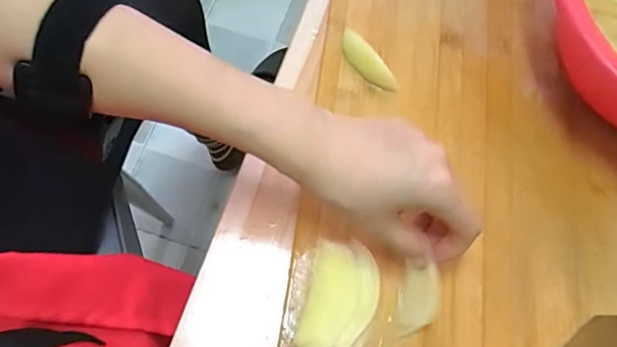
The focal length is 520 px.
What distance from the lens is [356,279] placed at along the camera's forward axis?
1.183 ft

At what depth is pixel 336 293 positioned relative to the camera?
0.357 meters

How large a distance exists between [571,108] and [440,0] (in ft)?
0.467

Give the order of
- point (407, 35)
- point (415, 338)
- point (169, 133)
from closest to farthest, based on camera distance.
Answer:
point (415, 338)
point (407, 35)
point (169, 133)

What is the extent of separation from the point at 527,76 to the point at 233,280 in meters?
0.288

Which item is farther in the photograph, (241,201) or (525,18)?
(525,18)

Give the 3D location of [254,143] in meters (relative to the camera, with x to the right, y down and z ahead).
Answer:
(-0.027, -0.015, 0.265)

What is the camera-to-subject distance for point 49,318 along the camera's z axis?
1.232ft

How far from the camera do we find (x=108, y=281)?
0.407 metres

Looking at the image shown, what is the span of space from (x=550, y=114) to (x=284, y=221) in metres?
0.230

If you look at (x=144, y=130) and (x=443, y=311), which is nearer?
(x=443, y=311)

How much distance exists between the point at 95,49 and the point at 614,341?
34.1cm

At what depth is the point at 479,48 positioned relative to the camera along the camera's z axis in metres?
0.439

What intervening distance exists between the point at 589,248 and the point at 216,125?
0.288 meters

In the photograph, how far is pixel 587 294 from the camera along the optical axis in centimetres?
36.9

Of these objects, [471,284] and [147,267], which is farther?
[147,267]

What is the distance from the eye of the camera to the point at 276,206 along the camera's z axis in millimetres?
393

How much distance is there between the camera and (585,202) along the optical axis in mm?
391

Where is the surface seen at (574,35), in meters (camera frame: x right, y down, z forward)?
(0.194, -0.101, 0.381)

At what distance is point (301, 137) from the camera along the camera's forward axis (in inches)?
10.55

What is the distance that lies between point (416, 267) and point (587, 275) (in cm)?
13.2

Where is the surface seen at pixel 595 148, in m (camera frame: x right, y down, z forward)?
(0.226, -0.020, 0.411)

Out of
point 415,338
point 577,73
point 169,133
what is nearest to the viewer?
point 415,338
